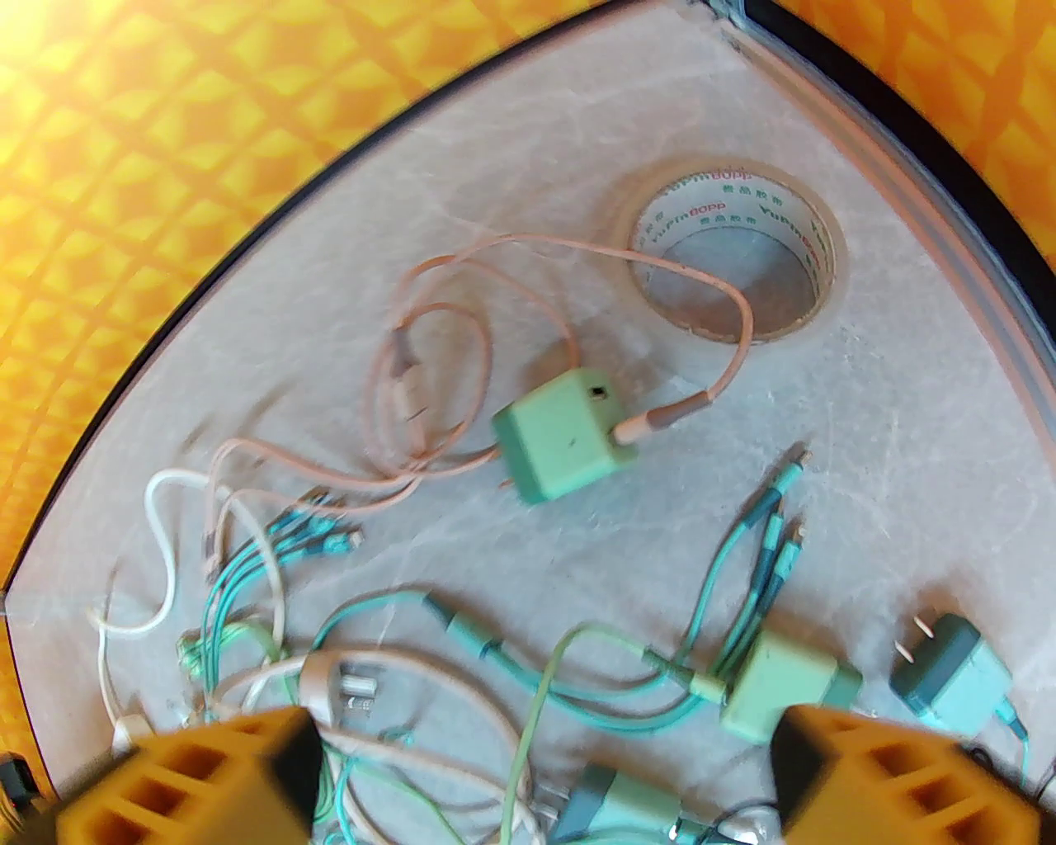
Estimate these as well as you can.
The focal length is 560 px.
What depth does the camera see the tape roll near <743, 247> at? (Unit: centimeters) 22.4 centimeters
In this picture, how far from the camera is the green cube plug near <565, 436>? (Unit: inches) 7.9 inches
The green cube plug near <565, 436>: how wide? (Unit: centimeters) 4.9 centimeters
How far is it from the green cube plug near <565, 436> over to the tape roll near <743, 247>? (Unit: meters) 0.123 meters
